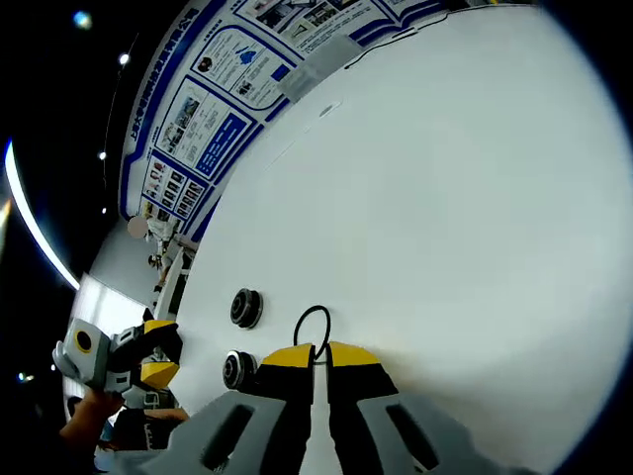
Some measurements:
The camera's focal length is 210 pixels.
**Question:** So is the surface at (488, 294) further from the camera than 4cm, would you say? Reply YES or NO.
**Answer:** YES.

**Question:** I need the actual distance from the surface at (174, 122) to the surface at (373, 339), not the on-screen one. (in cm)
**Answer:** 279.9

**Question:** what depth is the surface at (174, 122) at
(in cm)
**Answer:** 169.3

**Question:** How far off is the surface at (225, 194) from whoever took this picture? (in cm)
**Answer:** 86.7

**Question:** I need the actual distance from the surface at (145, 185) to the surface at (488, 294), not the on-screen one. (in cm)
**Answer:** 373.8

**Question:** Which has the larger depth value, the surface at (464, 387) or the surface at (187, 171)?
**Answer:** surface at (187, 171)

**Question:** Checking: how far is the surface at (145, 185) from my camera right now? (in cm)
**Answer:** 233.0

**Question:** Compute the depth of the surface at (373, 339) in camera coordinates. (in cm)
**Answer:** 10.9

